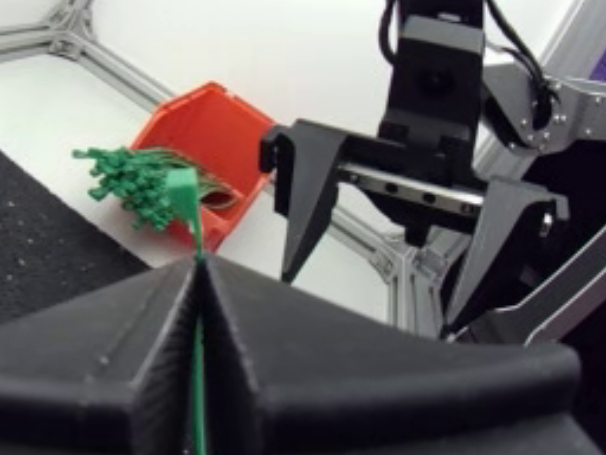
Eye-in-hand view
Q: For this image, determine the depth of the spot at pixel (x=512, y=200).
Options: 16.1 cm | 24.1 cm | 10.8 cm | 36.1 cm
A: 24.1 cm
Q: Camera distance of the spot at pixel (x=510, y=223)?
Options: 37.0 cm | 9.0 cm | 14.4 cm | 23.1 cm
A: 23.1 cm
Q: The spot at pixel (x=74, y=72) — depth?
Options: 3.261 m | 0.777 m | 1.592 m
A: 0.777 m
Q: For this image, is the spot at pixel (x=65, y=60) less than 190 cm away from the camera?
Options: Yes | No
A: Yes
